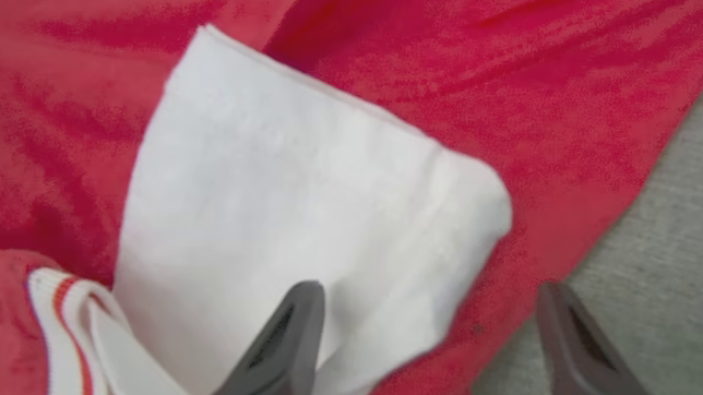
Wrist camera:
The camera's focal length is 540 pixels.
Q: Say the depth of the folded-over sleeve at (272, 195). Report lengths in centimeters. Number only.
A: 12.7
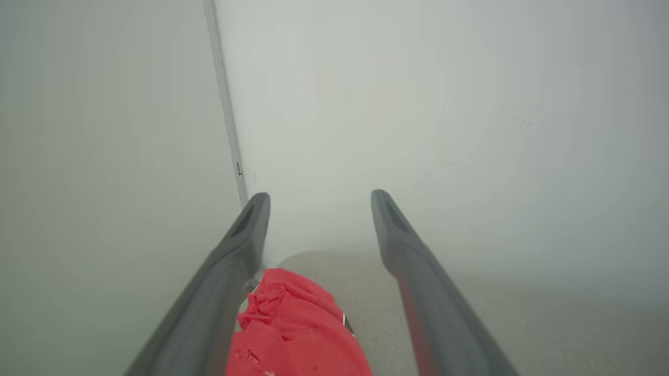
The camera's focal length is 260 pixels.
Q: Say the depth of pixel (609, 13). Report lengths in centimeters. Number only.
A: 37.9
